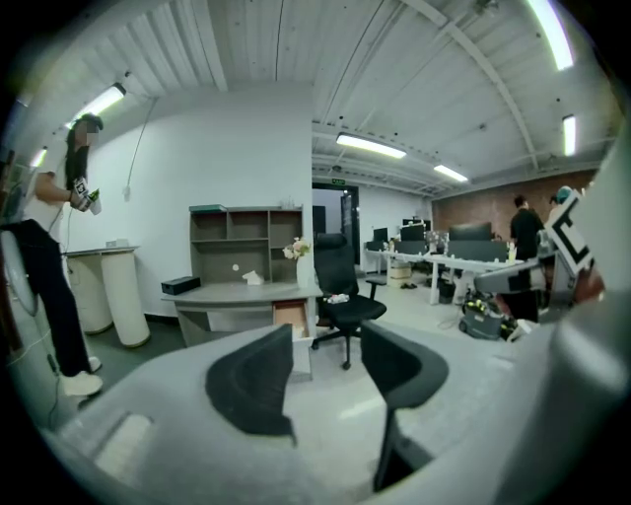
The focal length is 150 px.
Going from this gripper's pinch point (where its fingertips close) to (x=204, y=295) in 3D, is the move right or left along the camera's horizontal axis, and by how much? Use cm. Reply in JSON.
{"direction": "left", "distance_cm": 70.8}

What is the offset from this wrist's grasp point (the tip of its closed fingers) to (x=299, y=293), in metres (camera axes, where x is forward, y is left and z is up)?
(0.736, 0.138, -0.199)

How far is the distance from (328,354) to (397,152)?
9.070 feet

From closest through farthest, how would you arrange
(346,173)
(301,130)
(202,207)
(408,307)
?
(202,207) → (301,130) → (408,307) → (346,173)

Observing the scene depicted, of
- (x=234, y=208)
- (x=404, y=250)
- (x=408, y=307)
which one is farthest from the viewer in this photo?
(x=404, y=250)

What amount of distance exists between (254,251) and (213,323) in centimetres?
73.7

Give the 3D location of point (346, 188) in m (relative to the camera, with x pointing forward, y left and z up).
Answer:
(3.966, -0.709, 1.737)

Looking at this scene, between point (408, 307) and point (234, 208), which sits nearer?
point (234, 208)

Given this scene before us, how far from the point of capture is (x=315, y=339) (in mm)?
1284

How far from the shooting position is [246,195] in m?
1.09

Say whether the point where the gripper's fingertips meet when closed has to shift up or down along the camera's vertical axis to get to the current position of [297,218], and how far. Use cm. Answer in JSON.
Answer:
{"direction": "up", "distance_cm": 31.8}

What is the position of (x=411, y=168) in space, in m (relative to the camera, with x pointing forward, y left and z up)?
(2.940, -2.141, 1.958)

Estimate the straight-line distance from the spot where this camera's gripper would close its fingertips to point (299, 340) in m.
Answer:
0.68

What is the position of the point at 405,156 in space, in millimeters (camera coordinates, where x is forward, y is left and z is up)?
(2277, -1573, 1761)

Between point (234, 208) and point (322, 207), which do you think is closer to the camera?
point (234, 208)

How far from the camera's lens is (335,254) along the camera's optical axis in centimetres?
158.7

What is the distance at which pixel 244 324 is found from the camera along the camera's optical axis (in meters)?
1.10

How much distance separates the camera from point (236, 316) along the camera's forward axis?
3.555 ft

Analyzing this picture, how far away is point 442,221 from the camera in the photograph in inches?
160.24

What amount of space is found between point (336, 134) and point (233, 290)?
2414 millimetres

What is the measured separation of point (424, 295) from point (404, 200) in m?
3.24

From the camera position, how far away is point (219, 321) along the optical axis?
1.05 metres

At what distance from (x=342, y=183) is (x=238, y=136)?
8.464 feet

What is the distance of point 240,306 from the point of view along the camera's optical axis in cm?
73.5

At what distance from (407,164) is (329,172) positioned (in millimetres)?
1802

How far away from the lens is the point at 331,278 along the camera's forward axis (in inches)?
58.56

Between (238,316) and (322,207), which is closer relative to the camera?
(238,316)
